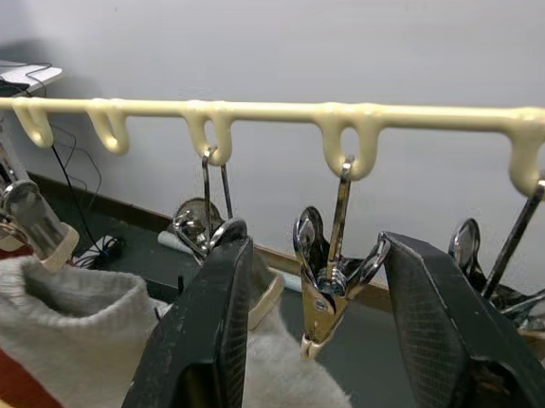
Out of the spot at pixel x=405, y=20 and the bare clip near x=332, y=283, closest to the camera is the bare clip near x=332, y=283.
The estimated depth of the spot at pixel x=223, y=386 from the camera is 6 centimeters.
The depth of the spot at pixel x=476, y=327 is 6 centimeters.
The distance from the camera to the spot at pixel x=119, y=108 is 14 centimeters.
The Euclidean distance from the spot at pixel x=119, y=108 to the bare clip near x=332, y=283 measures 10 centimeters.
